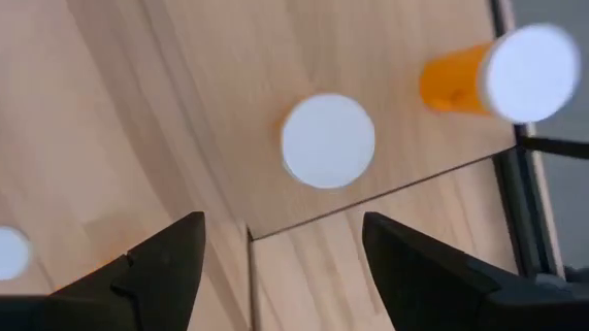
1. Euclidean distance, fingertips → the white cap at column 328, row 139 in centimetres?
6
